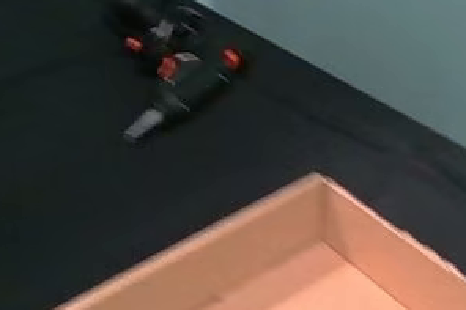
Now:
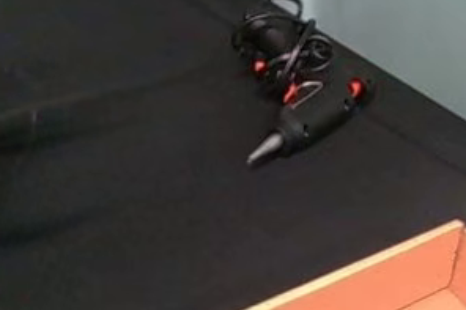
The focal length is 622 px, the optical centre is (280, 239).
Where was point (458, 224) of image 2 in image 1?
[318, 177]
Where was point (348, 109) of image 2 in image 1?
[225, 78]
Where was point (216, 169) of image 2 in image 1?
[99, 148]
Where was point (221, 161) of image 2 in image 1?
[103, 140]
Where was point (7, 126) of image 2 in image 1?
out of view
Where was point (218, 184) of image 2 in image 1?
[101, 163]
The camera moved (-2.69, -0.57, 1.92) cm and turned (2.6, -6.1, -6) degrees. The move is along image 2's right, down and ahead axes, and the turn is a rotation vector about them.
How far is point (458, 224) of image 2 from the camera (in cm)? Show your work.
In image 1: (318, 177)
Lens distortion: small
With the camera's turn undone = (318, 177) rotated by (-2.6, 6.1, 6) degrees = (390, 213)
Shift in x = 390 - 458 = -68 px
Pixels from centre = 390 - 280 = 110 px
Depth = (focal length * move right - pixels from centre * move ahead) / shift = (622 * (-2.69) - 110 * 1.92) / (-68) = (-1673.18 - 211.2) / (-68) = -1884.38 / (-68) = 27.7 cm
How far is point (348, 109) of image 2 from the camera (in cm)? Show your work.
In image 1: (225, 78)
Lens distortion: small
With the camera's turn undone = (225, 78) rotated by (-2.6, 6.1, 6) degrees = (307, 107)
Shift in x = 307 - 348 = -41 px
Pixels from centre = 307 - 280 = 27 px
Depth = (focal length * move right - pixels from centre * move ahead) / shift = (622 * (-2.69) - 27 * 1.92) / (-41) = (-1673.18 - 51.84) / (-41) = -1725.02 / (-41) = 42.1 cm
